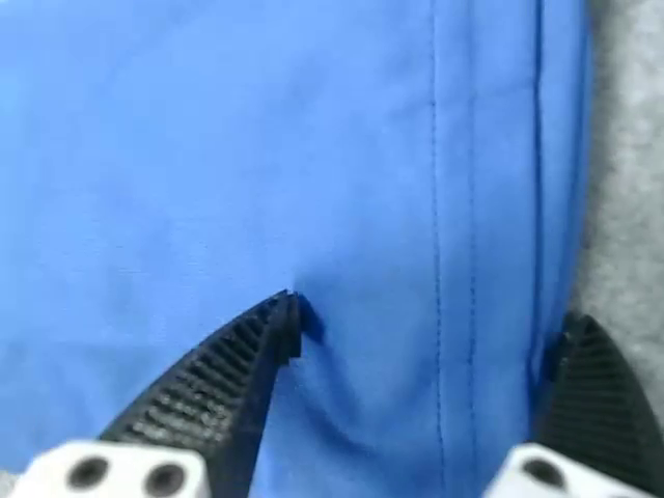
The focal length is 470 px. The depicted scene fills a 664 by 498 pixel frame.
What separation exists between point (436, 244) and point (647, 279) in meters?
0.044

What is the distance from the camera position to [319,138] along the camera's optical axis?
0.397 feet

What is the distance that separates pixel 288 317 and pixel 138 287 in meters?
0.060

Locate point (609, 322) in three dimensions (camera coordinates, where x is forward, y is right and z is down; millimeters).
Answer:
(105, 63, 17)

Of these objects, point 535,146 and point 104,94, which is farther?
point 104,94

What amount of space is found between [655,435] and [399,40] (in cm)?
9.3

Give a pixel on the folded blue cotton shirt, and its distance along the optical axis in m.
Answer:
(259,157), 0.129 m

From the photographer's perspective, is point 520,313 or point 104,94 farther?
point 104,94

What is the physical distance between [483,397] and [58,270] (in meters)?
0.141

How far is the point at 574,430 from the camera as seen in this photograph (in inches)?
3.27

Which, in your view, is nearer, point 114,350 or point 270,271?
point 270,271

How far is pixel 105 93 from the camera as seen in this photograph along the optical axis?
14.2 centimetres

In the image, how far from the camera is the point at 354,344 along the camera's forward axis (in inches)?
4.97

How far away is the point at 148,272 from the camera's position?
151 mm

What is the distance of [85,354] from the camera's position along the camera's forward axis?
163mm

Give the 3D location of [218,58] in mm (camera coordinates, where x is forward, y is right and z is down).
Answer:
(127, -29, -50)

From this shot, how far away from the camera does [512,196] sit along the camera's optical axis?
0.105 meters

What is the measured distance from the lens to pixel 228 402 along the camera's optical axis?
91mm
